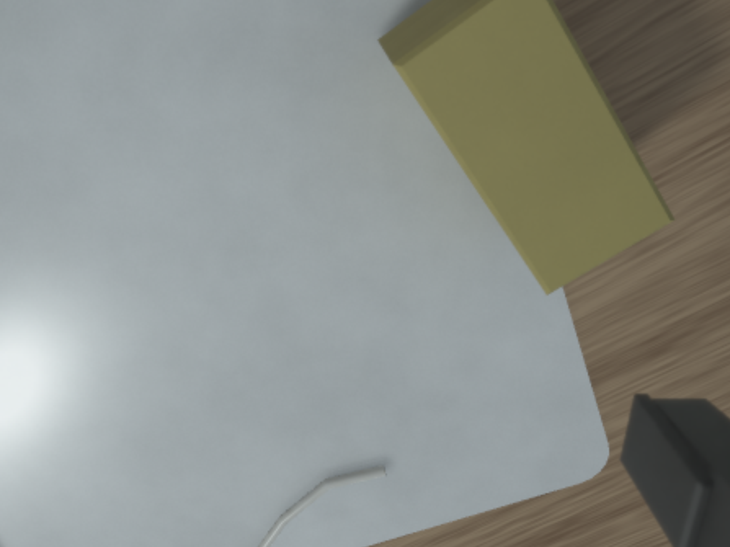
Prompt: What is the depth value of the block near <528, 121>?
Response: 19cm or so.

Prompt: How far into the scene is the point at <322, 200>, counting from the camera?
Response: Close to 24cm.

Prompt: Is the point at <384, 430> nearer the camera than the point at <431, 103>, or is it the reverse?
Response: The point at <431, 103> is in front.

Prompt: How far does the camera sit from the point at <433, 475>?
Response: 30cm or so.

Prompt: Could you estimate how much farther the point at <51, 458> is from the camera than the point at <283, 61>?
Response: Around 6cm deeper.

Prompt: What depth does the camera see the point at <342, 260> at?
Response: Somewhere near 25cm.

